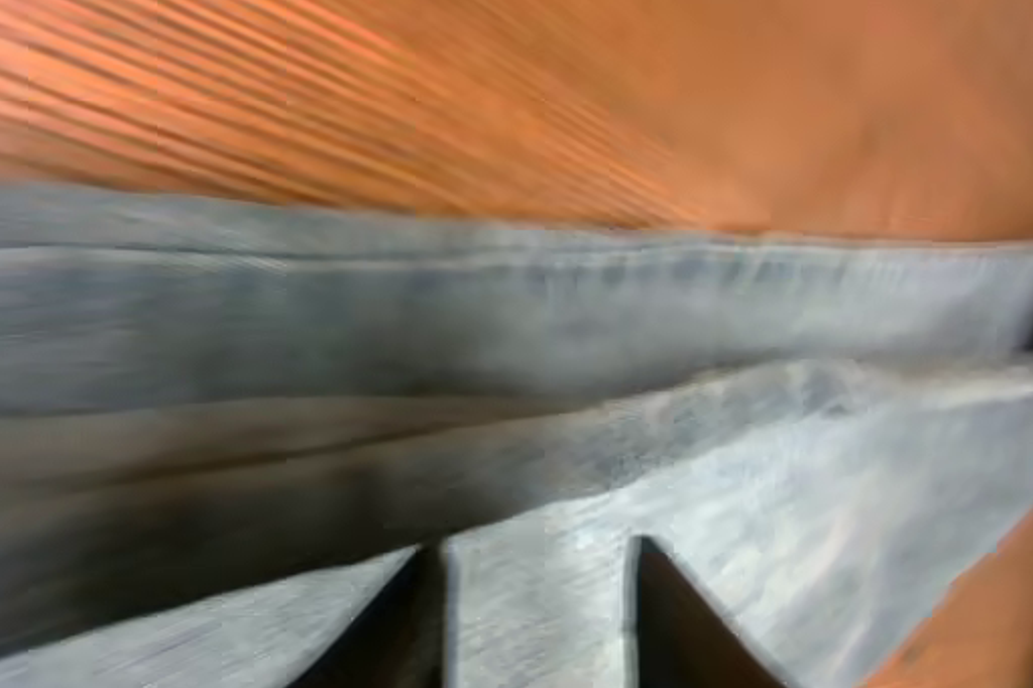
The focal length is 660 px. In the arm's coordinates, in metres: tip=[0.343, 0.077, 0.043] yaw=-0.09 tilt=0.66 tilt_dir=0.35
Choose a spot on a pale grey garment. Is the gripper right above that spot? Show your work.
Pale grey garment: at (295, 386)
Going straight down, the gripper lands at: (388, 449)
Offset right in the picture ≈ -0.019 m
Offset up in the picture ≈ 0.016 m
Picture right, in the arm's axes = (cos(yaw), sin(yaw)) = (cos(-0.09), sin(-0.09)) = (0.996, -0.090)
Picture up, in the arm's axes = (-sin(yaw), cos(yaw)) = (0.090, 0.996)
Move = offset right × picture right + offset up × picture up = -0.019 × (0.996, -0.090) + 0.016 × (0.090, 0.996) = (-0.017, 0.018) m
Target = tip + move = (0.343, 0.077) + (-0.017, 0.018) = (0.326, 0.095) m
Length of the move = √((-0.017)² + 0.018²) = 0.025 m
Lined up (within 0.02 m)? 0.025 ≥ 0.02, so no
